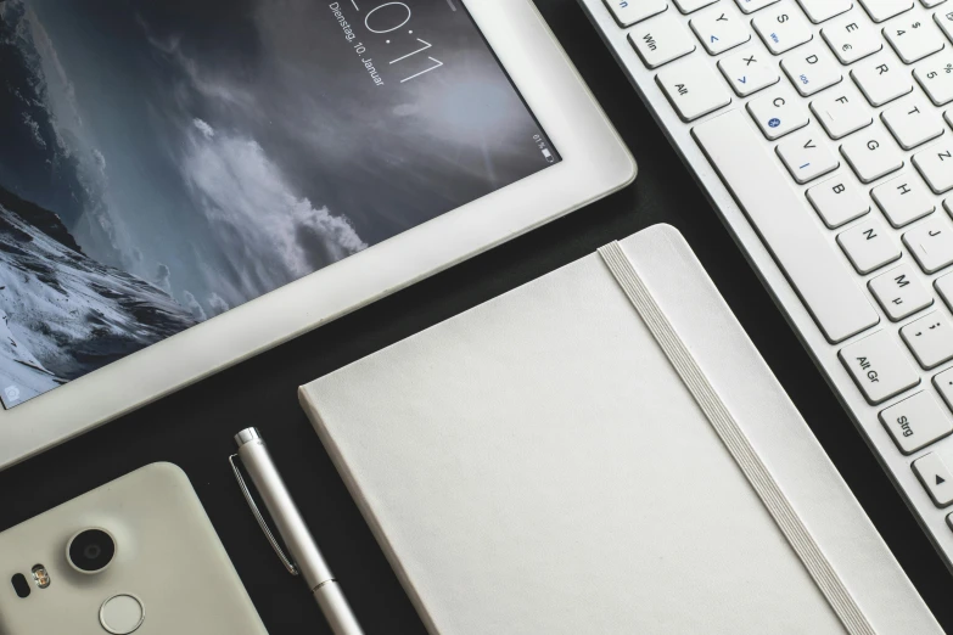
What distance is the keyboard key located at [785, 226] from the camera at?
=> 49.1 centimetres
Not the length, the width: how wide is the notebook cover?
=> 14.1 centimetres
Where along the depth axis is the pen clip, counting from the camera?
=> 47.7 centimetres
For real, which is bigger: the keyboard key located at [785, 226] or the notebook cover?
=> the notebook cover
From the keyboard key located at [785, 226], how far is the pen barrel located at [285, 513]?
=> 20.4 centimetres
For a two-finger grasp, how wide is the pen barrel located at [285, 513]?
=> 1.0 centimetres
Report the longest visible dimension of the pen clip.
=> 4.6 centimetres
